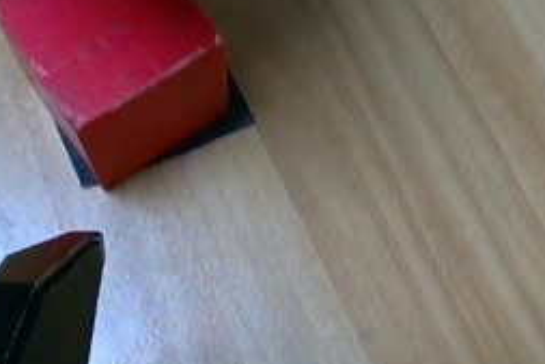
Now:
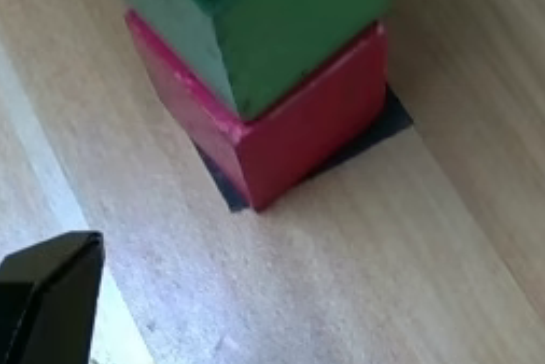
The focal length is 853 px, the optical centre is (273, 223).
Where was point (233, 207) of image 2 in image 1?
[84, 184]
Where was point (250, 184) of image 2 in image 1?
[102, 164]
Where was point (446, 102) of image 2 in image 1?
[287, 106]
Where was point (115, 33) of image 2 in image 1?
out of view
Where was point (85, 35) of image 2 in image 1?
out of view
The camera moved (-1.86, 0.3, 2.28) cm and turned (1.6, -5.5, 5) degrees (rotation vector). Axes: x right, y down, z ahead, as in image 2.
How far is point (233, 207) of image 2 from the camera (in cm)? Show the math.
In image 1: (84, 184)
Lens distortion: small
Corrected for the turn = (84, 184) rotated by (-1.6, 5.5, -5) degrees = (167, 221)
Parallax in x = 167 − 233 = -66 px
Pixels from centre = 167 − 273 = -106 px
Depth = (focal length × move right − pixels from centre × move ahead) ÷ parallax = (853 × (-1.86) − (-106) × 2.28) ÷ (-66) = (-1586.58 − (-241.68)) ÷ (-66) = -1344.9 ÷ (-66) = 20.4 cm
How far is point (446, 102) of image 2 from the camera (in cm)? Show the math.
In image 1: (287, 106)
Lens distortion: small
Corrected for the turn = (287, 106) rotated by (-1.6, 5.5, -5) degrees = (360, 125)
Parallax in x = 360 − 446 = -86 px
Pixels from centre = 360 − 273 = 87 px
Depth = (focal length × move right − pixels from centre × move ahead) ÷ parallax = (853 × (-1.86) − 87 × 2.28) ÷ (-86) = (-1586.58 − 198.36) ÷ (-86) = -1784.94 ÷ (-86) = 20.8 cm
